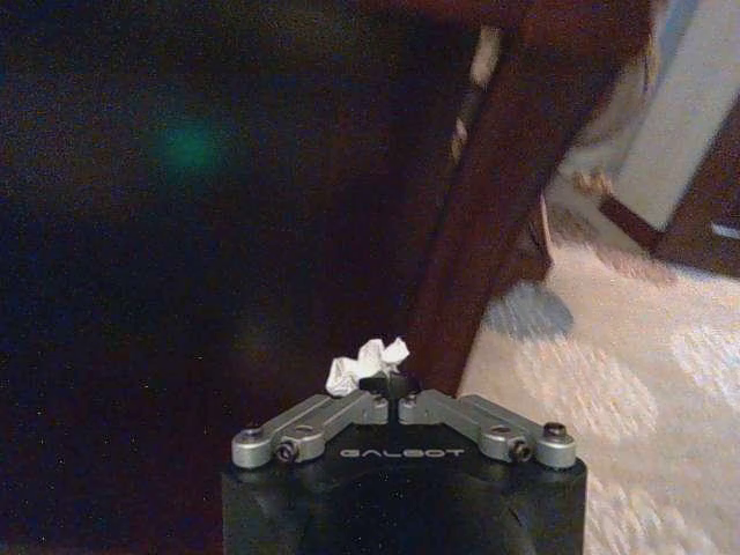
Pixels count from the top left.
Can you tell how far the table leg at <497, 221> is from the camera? Roughly 356 mm.
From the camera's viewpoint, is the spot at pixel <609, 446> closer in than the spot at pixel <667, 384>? Yes.
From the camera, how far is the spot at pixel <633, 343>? Roughly 1233 mm.
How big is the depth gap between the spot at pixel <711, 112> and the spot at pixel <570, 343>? Roughly 471 mm.
